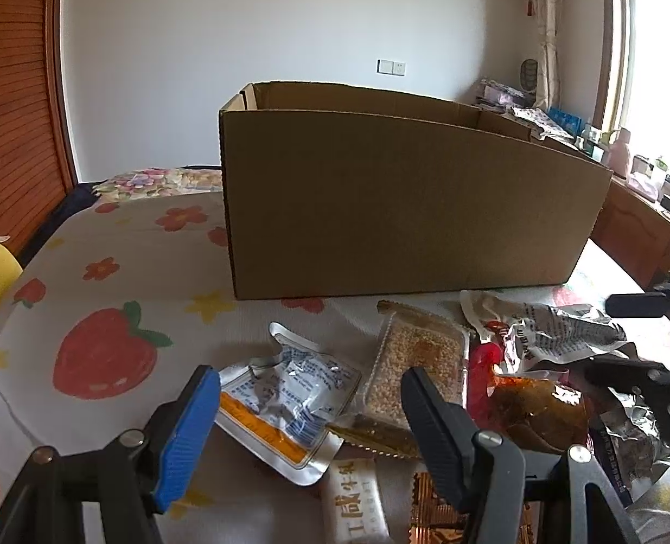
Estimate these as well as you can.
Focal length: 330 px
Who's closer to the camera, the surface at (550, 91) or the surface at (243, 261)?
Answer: The surface at (243, 261)
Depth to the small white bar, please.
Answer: About 9.9 cm
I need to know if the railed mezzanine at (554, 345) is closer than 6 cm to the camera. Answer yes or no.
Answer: Not in frame
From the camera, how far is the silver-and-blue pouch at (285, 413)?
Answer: About 13.3 cm
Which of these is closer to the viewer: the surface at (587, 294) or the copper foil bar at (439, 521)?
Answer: The copper foil bar at (439, 521)
